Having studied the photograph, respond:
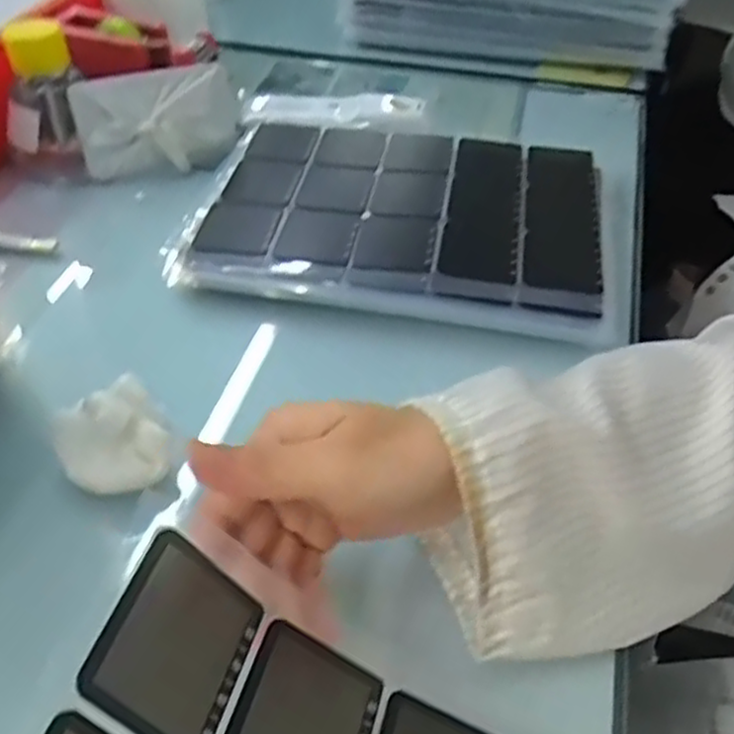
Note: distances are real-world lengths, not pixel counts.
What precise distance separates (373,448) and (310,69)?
554 mm

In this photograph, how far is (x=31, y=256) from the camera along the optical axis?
0.515 meters

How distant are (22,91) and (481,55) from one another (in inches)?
16.36

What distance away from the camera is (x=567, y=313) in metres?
0.441

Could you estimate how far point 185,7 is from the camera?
671mm

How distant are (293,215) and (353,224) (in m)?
0.042

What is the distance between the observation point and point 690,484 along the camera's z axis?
1.039ft

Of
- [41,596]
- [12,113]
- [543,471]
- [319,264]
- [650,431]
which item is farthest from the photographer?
[12,113]

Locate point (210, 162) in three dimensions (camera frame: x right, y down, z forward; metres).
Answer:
(-0.122, -0.159, 0.591)

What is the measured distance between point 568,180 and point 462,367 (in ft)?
0.581

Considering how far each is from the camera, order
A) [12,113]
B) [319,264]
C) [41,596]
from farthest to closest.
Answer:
[12,113]
[319,264]
[41,596]

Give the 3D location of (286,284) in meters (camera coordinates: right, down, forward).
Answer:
(-0.050, -0.051, 0.467)

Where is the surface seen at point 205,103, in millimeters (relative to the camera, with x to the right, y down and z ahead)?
(-123, -201, 578)

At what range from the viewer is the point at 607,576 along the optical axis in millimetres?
310

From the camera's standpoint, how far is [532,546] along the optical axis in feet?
0.965

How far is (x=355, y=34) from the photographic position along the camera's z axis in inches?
30.28

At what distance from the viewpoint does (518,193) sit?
0.541 metres

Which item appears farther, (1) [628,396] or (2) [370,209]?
(2) [370,209]

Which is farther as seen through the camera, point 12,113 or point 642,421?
point 12,113

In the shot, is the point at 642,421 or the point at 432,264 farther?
the point at 432,264

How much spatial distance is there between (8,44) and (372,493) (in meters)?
0.458

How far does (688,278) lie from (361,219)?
34.11 inches

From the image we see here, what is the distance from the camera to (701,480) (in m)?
0.319
